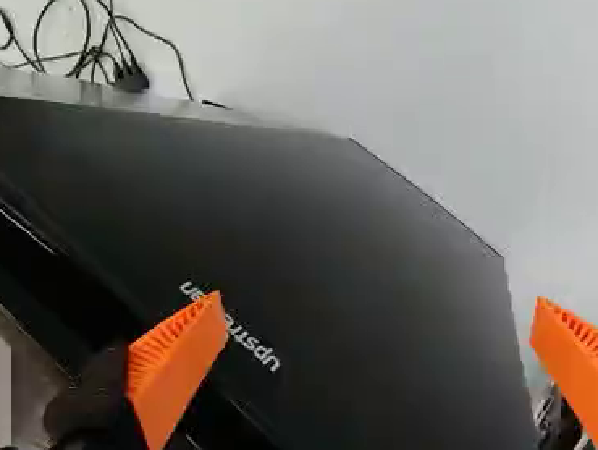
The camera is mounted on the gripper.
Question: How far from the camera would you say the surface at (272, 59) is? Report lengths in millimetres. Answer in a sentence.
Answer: The camera is 996 mm from the surface at (272, 59).

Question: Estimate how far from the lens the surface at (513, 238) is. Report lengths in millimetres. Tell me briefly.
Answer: About 794 mm from the camera.

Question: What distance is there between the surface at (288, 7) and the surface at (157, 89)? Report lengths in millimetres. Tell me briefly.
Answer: 449 mm or so.

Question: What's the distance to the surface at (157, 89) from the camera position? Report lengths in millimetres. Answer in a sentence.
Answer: It's about 1177 mm away.

